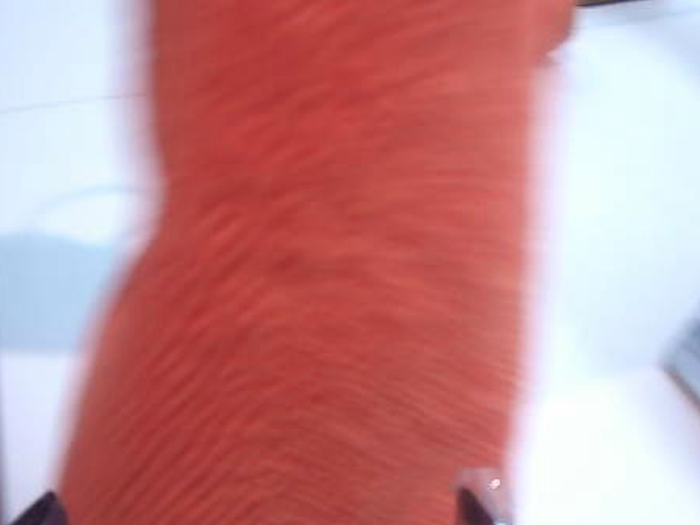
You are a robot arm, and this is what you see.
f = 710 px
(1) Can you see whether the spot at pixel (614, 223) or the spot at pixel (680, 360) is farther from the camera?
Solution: The spot at pixel (614, 223).
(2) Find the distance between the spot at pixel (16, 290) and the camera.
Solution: 39.1 centimeters.
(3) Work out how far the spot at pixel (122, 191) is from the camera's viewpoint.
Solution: 45.5 centimeters.
